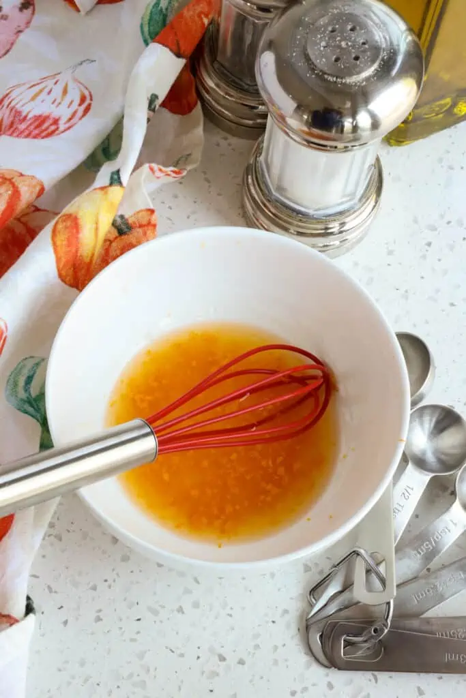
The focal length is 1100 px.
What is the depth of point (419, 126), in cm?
56.5
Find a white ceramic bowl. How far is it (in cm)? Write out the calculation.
Pixel: (256, 300)
Opposite edges: (74, 306), (404, 437)
Span in pixels = √((404 - 74)² + (437 - 306)²) = 355 px
True span ≈ 15.5 cm
Depth = focal length × true span / span in pixels = 1100 × 15.5 / 355 = 48.0 cm
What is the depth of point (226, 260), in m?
0.500
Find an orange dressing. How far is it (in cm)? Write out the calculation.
Pixel: (221, 472)
Opposite edges: (151, 346), (278, 528)
Span in pixels = √((278 - 151)² + (528 - 346)²) = 222 px
True span ≈ 9.7 cm
Depth = focal length × true span / span in pixels = 1100 × 9.7 / 222 = 48.1 cm
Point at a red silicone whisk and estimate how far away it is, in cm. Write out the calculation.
Pixel: (256, 425)
Opposite edges: (155, 435), (329, 379)
Span in pixels = √((329 - 155)² + (435 - 379)²) = 183 px
True span ≈ 8.1 cm
Depth = focal length × true span / span in pixels = 1100 × 8.1 / 183 = 48.7 cm
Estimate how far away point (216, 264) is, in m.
0.502
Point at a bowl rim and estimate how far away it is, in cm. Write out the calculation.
Pixel: (278, 557)
Opposite edges: (191, 228), (283, 563)
Span in pixels = √((283 - 191)² + (563 - 228)²) = 347 px
True span ≈ 13.6 cm
Depth = focal length × true span / span in pixels = 1100 × 13.6 / 347 = 43.1 cm
